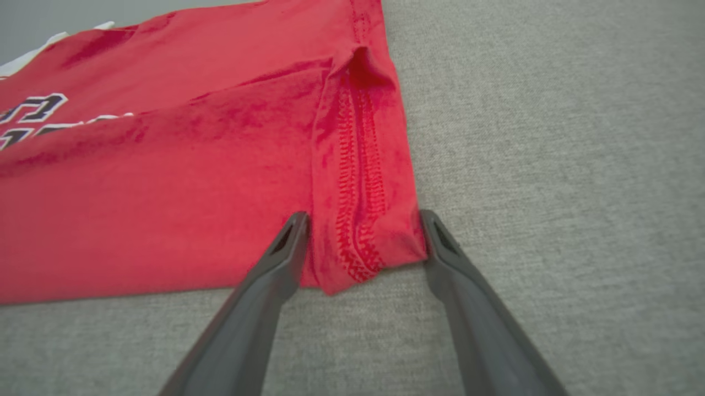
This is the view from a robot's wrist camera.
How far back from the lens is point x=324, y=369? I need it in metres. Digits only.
0.080

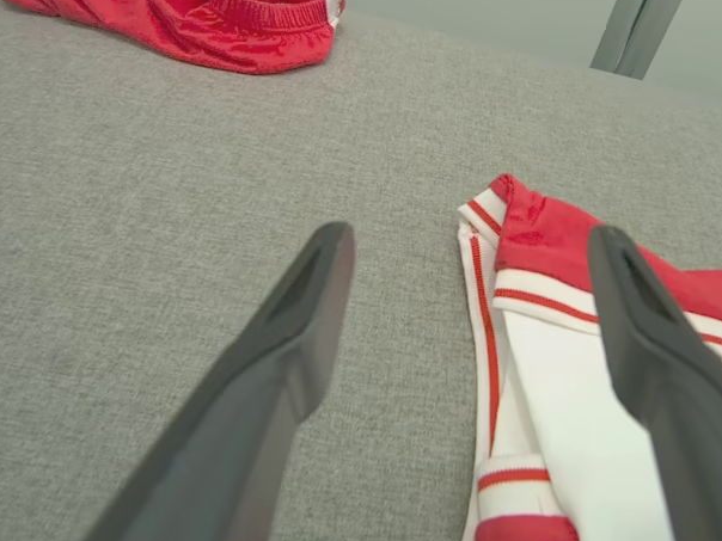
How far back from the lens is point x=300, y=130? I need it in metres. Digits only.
0.291

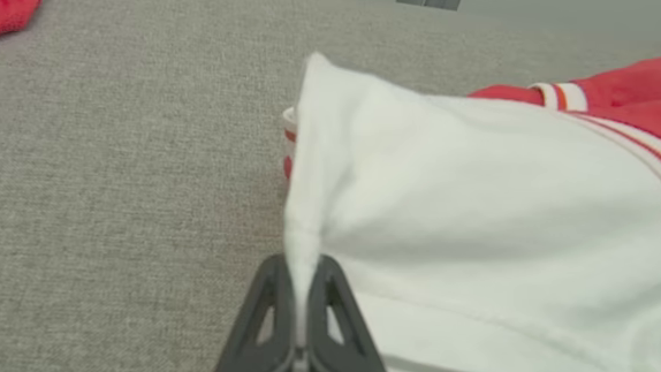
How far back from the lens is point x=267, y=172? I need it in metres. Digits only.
0.196

